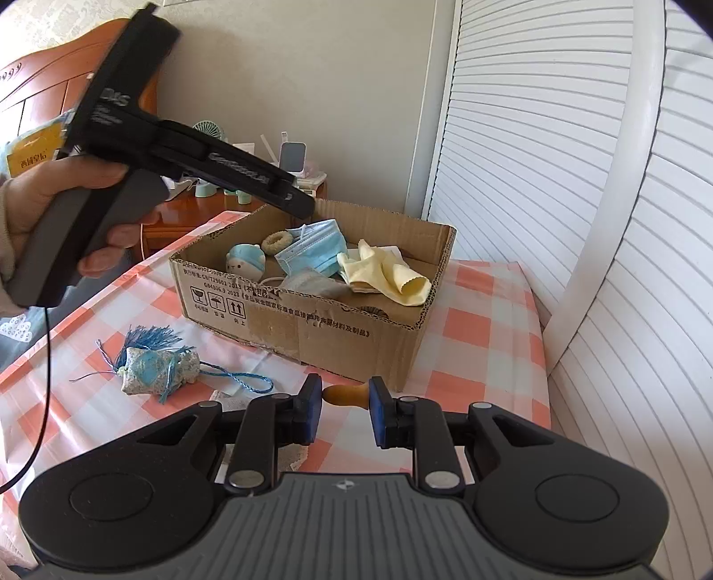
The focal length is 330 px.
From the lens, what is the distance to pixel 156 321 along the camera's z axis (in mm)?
338

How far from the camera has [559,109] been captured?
1.176 ft

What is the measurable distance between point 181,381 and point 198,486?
9.79 inches

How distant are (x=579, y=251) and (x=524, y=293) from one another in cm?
10.8

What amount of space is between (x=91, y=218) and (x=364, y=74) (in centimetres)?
95.9

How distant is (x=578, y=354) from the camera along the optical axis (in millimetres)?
314

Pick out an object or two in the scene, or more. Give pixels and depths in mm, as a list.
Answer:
- blue tasselled sachet [156, 366]: 256 mm
- checked tablecloth [481, 321]: 376 mm
- box [312, 312]: 262 mm

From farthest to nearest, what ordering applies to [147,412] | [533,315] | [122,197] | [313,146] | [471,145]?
[313,146] → [471,145] → [533,315] → [147,412] → [122,197]

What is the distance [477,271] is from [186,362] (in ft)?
1.338

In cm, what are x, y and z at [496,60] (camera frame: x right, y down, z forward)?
(32.4, -52.6, 51.1)

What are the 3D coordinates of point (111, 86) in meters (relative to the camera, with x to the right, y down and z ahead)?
(-0.108, -0.102, 0.099)

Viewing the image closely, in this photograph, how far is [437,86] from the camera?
0.818 metres

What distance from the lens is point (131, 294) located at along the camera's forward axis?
1.214 feet

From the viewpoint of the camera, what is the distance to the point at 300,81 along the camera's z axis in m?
0.826

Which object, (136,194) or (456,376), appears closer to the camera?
(136,194)

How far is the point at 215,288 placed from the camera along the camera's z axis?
0.294m

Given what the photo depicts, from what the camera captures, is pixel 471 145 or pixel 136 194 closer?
pixel 136 194

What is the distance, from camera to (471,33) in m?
0.596
